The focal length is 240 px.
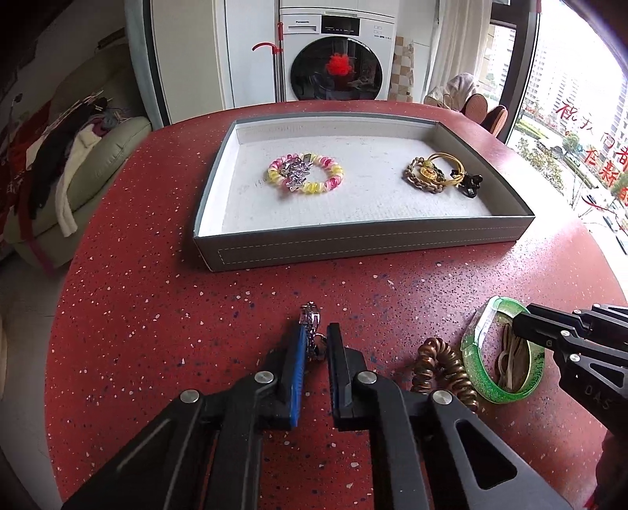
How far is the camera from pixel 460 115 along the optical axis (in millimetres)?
448

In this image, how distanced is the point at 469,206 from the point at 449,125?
12.02 inches

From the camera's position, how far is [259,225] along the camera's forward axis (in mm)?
181

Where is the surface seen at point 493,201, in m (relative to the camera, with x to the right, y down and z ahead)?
(0.198, -0.074, 0.210)

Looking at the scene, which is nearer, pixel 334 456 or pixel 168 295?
pixel 334 456

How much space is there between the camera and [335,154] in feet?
0.81

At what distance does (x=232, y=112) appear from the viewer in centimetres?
37.5

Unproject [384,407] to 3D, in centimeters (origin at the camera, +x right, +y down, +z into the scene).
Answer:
(2.0, 4.2, 6.2)

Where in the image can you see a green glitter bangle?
(502, 353)

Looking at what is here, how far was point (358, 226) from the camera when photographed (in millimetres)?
139

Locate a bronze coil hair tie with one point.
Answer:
(444,365)

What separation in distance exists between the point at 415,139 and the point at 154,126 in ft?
3.60

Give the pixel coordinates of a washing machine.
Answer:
(338, 59)

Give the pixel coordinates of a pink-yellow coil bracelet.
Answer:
[304,179]

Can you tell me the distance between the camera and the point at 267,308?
14.4 cm

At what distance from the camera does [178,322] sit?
0.447 feet

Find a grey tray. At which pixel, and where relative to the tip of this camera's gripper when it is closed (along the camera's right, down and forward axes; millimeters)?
(353, 239), offset (23, -52, 19)

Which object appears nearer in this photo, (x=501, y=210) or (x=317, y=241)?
(x=317, y=241)

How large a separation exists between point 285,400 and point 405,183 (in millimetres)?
219

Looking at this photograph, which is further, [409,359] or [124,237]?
[124,237]

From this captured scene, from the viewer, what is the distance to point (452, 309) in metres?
0.14

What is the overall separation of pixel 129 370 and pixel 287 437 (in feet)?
0.37
